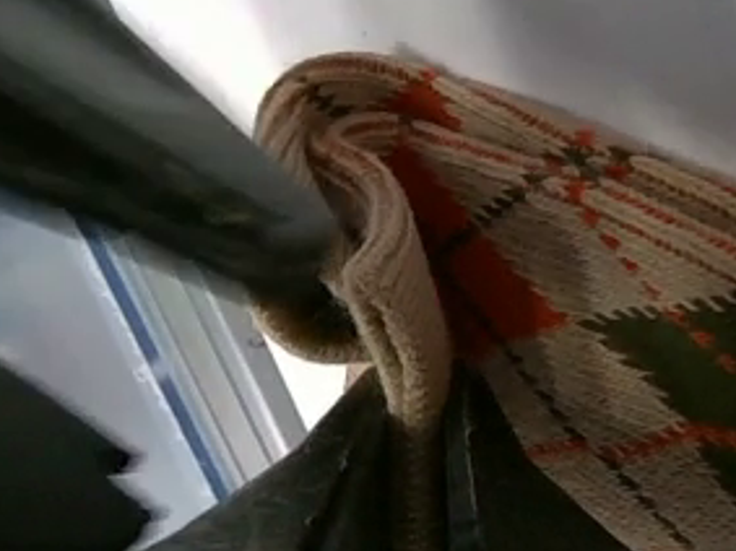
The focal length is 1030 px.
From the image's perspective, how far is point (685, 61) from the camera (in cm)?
10.4

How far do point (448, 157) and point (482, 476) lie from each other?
44mm

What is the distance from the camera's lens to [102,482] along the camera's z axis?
0.078 metres

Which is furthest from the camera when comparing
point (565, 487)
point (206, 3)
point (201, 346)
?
point (201, 346)

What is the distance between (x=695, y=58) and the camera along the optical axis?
0.336 ft

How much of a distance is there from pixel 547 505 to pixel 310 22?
0.309ft

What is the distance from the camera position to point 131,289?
0.987 ft

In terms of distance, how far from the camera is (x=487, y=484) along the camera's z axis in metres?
0.097

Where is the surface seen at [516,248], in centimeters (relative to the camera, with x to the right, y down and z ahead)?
(1.8, -0.3, 12.3)

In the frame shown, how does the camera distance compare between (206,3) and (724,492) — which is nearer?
(724,492)

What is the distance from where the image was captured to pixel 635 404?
0.380 ft

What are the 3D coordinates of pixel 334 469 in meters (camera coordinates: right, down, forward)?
(-0.003, 0.020, 0.106)

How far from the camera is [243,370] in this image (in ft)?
0.850

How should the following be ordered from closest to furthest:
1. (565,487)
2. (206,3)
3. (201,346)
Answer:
1. (565,487)
2. (206,3)
3. (201,346)

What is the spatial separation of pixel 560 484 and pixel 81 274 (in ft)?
0.858

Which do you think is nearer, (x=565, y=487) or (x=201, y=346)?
(x=565, y=487)

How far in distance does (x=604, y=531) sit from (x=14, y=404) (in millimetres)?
49

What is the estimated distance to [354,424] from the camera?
12.1 cm

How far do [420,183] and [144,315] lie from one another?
185 mm

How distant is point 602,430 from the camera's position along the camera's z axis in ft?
0.403

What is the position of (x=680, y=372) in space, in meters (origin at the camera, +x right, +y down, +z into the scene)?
(0.033, 0.010, 0.107)

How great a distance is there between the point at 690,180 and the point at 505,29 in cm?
3.3
